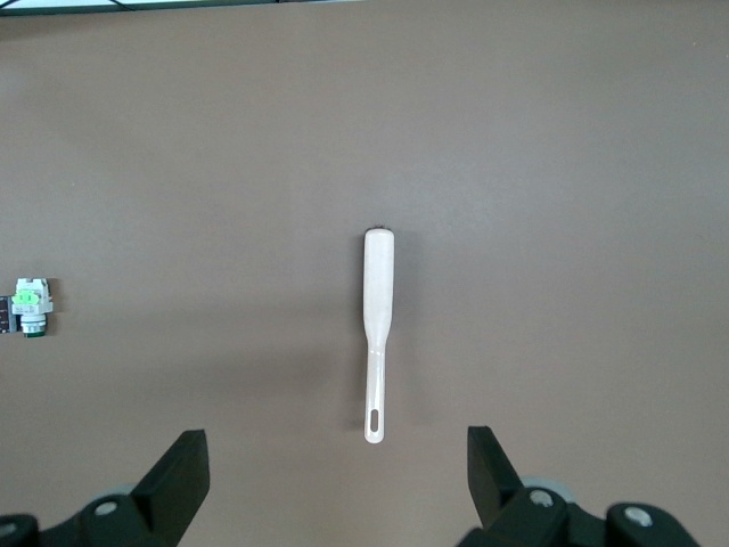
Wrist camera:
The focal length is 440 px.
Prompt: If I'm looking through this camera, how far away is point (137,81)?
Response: Somewhere near 0.613 metres.

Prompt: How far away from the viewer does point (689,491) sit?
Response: I'd say 0.648 metres.

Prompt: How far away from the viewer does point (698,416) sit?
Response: 0.640 metres from the camera.

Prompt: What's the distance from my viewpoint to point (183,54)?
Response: Point (183,54) sits about 0.609 metres away.

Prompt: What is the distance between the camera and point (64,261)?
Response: Close to 0.635 metres.

